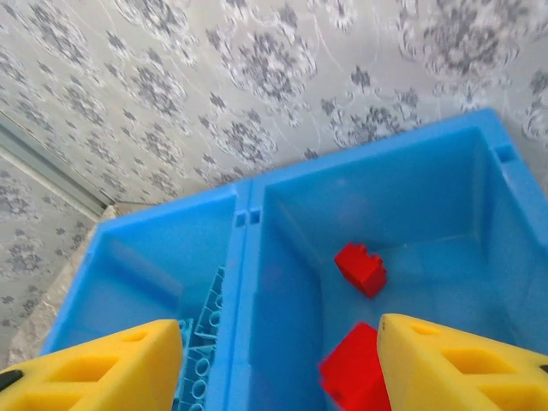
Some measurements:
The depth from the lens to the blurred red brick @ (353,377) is 19.1 cm.
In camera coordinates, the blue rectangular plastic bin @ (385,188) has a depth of 22.1 cm.
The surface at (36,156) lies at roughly 47.6 cm from the camera.
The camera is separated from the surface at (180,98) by 27.9 cm.
